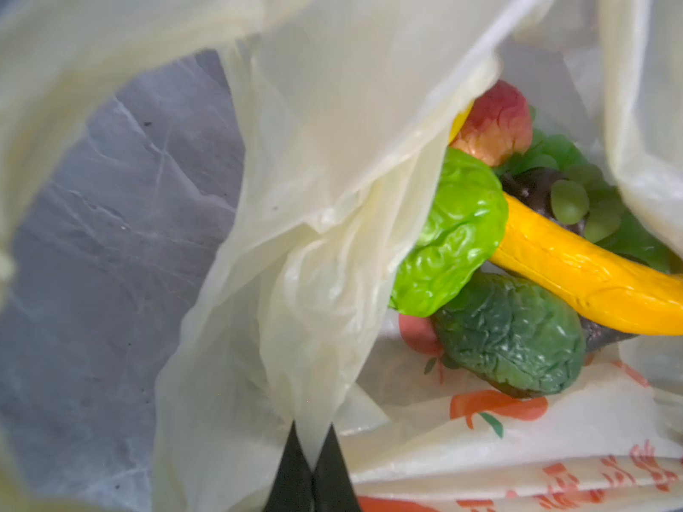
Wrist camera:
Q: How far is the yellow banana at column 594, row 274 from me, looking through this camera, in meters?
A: 0.149
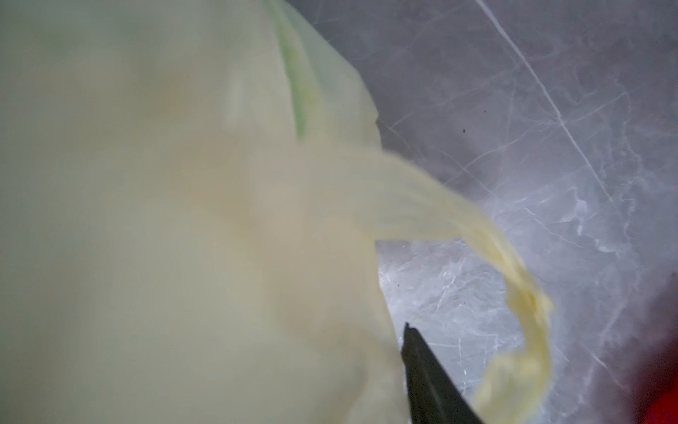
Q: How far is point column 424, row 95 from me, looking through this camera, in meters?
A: 0.160
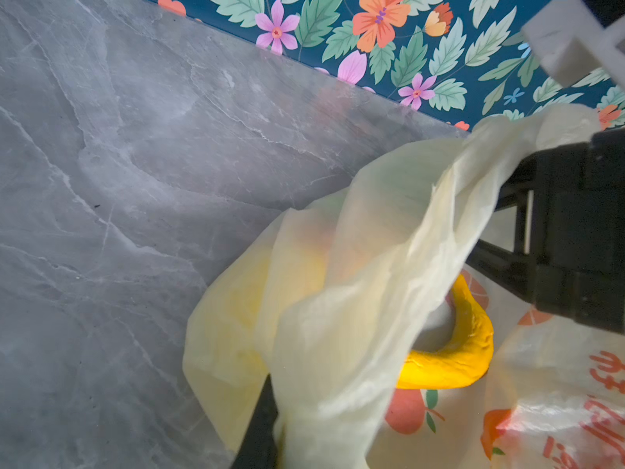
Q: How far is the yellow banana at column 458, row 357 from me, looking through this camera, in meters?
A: 0.205
